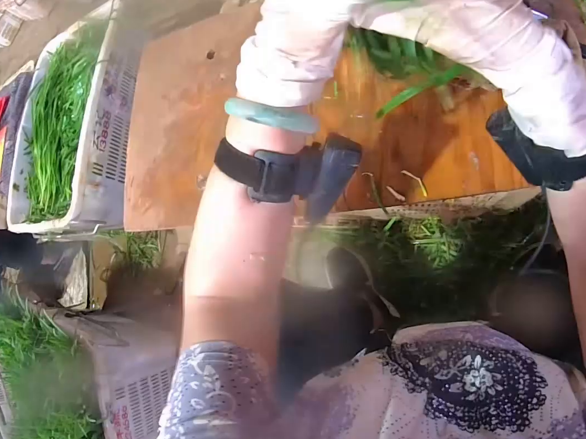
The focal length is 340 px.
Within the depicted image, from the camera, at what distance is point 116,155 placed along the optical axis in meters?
0.81

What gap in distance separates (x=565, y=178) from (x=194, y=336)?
300mm

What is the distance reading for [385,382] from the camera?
9.31 inches

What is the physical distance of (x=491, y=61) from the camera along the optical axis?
0.492ft

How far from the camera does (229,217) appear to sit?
0.793 ft

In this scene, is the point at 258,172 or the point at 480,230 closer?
the point at 258,172

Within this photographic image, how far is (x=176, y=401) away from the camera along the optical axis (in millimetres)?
201

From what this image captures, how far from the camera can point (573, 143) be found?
15.2cm

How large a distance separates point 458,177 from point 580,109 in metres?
0.26

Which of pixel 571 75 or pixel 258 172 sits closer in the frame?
pixel 571 75

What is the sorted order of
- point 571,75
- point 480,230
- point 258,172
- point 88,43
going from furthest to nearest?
point 88,43
point 480,230
point 258,172
point 571,75

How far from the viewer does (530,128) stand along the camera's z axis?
0.558 feet

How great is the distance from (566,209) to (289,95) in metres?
0.22

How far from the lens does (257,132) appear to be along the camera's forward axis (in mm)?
222

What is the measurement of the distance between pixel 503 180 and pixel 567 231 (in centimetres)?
18.6

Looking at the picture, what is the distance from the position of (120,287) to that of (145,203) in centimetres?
59.8

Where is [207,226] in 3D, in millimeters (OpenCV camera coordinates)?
(-64, 6, 248)

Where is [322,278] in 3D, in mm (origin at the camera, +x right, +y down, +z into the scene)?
(67, 138, 782)

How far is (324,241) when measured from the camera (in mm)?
810

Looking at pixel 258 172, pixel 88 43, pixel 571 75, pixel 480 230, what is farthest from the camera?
pixel 88 43

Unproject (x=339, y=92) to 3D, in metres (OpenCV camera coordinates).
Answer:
(0.064, -0.180, 0.456)

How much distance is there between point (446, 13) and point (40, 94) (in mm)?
1125
